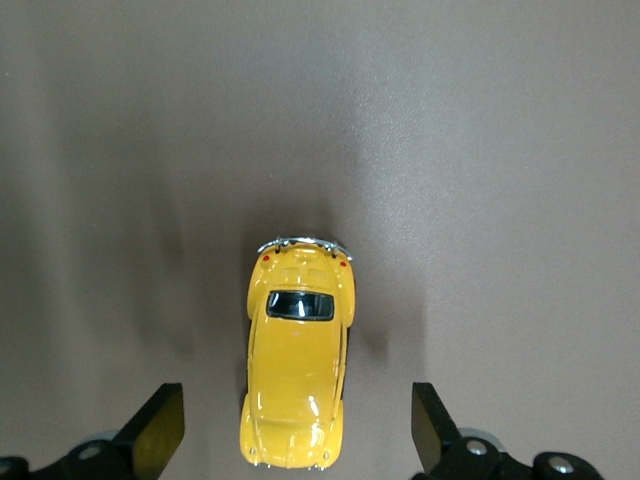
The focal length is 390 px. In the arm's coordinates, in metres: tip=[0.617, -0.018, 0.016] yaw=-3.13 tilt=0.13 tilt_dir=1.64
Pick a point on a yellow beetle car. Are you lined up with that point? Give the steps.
Yellow beetle car: at (301, 299)
Going straight down, the gripper lands at: (298, 390)
Offset right in the picture ≈ 0.003 m
Offset up in the picture ≈ 0.045 m
Picture right, in the arm's axes = (cos(yaw), sin(yaw)) = (cos(-3.13), sin(-3.13)) = (-1.000, -0.012)
Picture up, in the arm's axes = (-sin(yaw), cos(yaw)) = (0.012, -1.000)
Move = offset right × picture right + offset up × picture up = 0.003 × (-1.000, -0.012) + 0.045 × (0.012, -1.000) = (-0.002, -0.045) m
Goal = tip + move = (0.617, -0.018) + (-0.002, -0.045) = (0.615, -0.063) m
Distance to move = √((-0.002)² + (-0.045)²) = 0.045 m
Lined up (within 0.02 m)? 0.045 ≥ 0.02, so no
